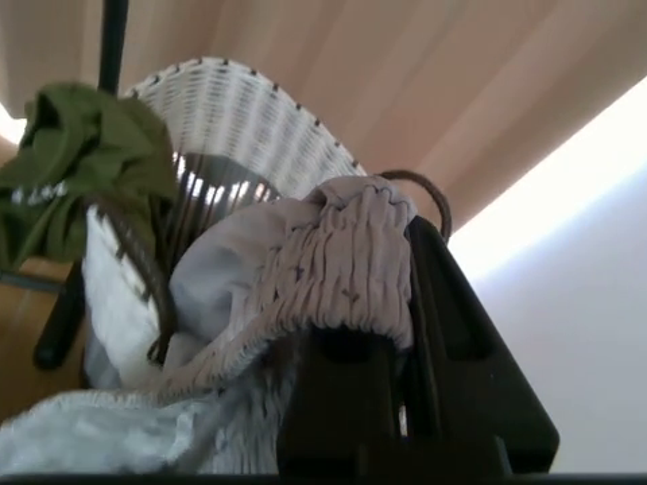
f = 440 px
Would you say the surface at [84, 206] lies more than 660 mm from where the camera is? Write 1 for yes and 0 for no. 0
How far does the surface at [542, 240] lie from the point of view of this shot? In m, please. The surface at [542, 240] lies at roughly 0.809 m from the camera.
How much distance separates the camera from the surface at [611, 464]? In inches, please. The depth of the surface at [611, 464] is 24.2 in.
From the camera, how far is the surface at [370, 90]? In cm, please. The estimated depth of the surface at [370, 90] from the camera is 81.3 cm.
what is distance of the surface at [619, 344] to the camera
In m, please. The z-distance from the camera to the surface at [619, 344] is 0.642 m.
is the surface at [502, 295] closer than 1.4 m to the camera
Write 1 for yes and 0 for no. 1
